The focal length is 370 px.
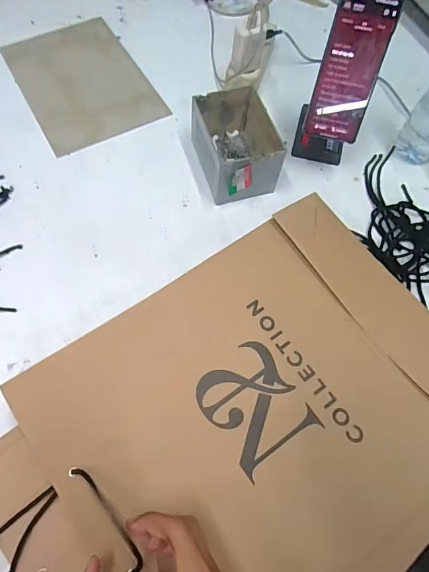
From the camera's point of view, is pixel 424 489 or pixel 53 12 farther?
pixel 53 12

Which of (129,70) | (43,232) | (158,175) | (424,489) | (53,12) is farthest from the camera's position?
(53,12)

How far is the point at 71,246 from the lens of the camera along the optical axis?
0.528 m

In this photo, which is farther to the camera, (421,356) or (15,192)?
(15,192)

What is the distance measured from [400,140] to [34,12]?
744 millimetres

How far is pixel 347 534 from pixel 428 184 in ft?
1.723

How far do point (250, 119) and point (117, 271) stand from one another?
32.5 centimetres

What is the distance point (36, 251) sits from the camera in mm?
521

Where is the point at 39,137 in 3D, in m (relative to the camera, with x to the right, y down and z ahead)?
(-0.290, -0.244, 0.617)

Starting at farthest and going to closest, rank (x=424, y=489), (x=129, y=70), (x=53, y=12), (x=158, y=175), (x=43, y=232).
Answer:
1. (x=53, y=12)
2. (x=129, y=70)
3. (x=158, y=175)
4. (x=43, y=232)
5. (x=424, y=489)

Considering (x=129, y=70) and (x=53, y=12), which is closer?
(x=129, y=70)

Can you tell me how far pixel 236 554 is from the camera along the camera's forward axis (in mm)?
336

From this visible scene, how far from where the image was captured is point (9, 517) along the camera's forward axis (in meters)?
0.328

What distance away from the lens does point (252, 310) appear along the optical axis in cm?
42.9

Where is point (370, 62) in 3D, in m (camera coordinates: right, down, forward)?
(0.202, -0.289, 0.515)

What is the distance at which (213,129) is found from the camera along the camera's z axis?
613 mm

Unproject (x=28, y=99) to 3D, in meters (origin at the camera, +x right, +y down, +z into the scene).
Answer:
(-0.326, -0.323, 0.652)

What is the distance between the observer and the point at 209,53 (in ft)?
2.405

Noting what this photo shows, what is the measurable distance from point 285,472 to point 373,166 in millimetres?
493

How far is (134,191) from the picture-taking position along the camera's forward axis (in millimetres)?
579

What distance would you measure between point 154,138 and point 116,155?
71mm

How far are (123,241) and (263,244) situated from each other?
0.682 ft

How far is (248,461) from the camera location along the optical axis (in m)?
0.371
